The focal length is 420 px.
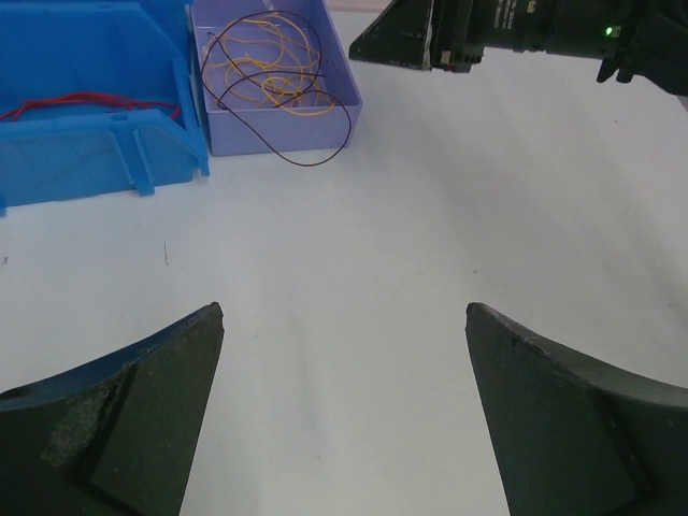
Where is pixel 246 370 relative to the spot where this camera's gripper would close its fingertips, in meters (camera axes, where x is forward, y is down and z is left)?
(0.237, 0.083, 0.091)

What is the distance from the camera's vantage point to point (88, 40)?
1.358 feet

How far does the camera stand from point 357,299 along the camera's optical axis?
0.440 m

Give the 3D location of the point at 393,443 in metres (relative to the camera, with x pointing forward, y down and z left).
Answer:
(0.386, 0.168, -0.043)

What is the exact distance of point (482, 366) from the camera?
0.132 m

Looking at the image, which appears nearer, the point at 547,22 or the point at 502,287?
the point at 547,22

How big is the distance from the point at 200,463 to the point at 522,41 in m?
0.420

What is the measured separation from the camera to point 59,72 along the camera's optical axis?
17.03 inches

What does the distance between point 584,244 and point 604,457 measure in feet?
1.781

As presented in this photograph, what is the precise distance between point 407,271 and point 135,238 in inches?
11.24

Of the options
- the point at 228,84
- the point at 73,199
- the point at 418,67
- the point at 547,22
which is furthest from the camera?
the point at 228,84

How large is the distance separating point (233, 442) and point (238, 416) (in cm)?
2.1

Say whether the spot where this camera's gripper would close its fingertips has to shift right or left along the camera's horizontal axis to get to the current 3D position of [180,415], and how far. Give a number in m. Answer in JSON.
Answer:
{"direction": "left", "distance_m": 0.042}

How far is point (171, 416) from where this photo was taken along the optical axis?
105mm

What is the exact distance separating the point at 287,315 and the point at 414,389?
0.474 feet

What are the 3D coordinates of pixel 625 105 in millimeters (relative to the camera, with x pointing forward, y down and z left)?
(692, -259, -462)

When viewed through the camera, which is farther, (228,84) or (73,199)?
(228,84)

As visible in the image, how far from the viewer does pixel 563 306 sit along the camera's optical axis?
1.613 ft

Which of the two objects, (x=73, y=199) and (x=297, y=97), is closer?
(x=73, y=199)

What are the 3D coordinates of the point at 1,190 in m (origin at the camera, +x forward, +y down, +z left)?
(0.379, -0.064, 0.315)

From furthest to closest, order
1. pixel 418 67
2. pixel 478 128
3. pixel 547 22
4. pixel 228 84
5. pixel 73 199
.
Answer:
pixel 478 128, pixel 228 84, pixel 73 199, pixel 418 67, pixel 547 22

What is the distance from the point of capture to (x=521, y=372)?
0.335 ft

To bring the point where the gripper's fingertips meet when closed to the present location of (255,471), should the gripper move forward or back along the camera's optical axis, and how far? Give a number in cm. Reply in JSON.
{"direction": "forward", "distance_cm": 20.3}

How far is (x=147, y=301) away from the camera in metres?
0.394

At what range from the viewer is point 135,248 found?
41.3cm

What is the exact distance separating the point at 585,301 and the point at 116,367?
0.533 m

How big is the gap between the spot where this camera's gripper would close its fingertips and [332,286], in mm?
292
